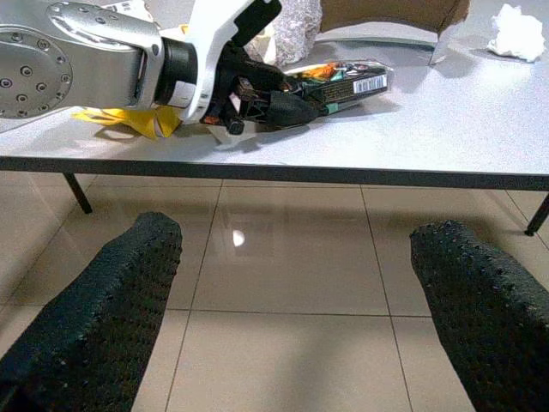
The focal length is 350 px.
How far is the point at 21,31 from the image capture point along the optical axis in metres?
0.17

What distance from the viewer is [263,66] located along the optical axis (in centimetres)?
25.6

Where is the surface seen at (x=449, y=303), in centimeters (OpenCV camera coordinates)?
(4.1, 2.4, 8.1)

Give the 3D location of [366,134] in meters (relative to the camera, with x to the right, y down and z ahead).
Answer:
(0.077, -0.057, 0.288)

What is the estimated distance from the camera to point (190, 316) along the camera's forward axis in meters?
0.88

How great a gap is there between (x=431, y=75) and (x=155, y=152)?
0.972ft

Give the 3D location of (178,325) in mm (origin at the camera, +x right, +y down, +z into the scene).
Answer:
(-240, 308, 864)

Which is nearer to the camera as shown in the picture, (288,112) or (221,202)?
(288,112)

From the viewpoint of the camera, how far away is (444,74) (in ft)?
1.22

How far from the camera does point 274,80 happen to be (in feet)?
0.87

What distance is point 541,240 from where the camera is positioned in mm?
1026

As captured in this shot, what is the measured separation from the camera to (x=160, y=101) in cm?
24.1

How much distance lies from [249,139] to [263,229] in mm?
816

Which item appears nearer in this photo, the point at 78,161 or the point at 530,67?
the point at 78,161

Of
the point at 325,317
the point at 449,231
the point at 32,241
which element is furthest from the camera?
the point at 32,241

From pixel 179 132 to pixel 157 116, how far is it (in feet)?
0.07

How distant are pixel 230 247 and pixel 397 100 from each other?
0.79 metres

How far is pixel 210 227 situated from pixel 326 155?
0.88m

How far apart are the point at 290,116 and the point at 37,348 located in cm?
25.0

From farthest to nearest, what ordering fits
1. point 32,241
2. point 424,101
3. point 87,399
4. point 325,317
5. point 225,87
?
point 32,241 → point 325,317 → point 424,101 → point 225,87 → point 87,399

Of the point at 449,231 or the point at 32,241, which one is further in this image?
the point at 32,241

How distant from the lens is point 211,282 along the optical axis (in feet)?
3.12

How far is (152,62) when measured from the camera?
21.6 centimetres
